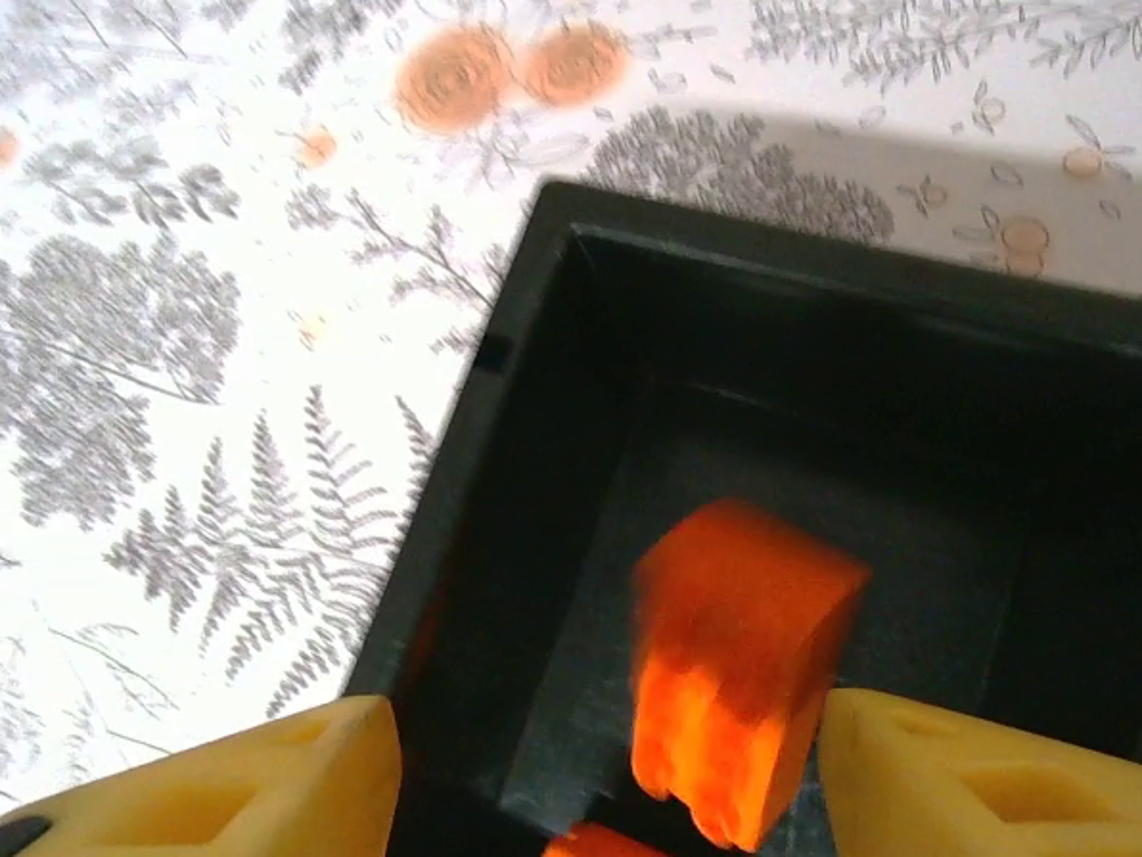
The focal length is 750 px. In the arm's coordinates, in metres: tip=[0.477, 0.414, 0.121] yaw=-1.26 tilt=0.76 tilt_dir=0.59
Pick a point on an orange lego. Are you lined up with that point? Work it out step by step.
Orange lego: pixel (723, 662)
Going straight down, the gripper lands at: (705, 694)
Gap right in the image ≈ 0.009 m
Gap up in the image ≈ 0.008 m
Image right, in the arm's axes = (cos(yaw), sin(yaw)) = (cos(-1.26), sin(-1.26)) = (0.306, -0.952)
Image up, in the arm's axes = (-sin(yaw), cos(yaw)) = (0.952, 0.306)
Move = gap right × image right + gap up × image up = 0.009 × (0.306, -0.952) + 0.008 × (0.952, 0.306) = (0.010, -0.006) m
New position = tip + move = (0.477, 0.414) + (0.010, -0.006) = (0.487, 0.408) m
Distance to move = √(0.010² + (-0.006)²) = 0.012 m
Lined up (within 0.02 m)? 0.012 < 0.02, so yes
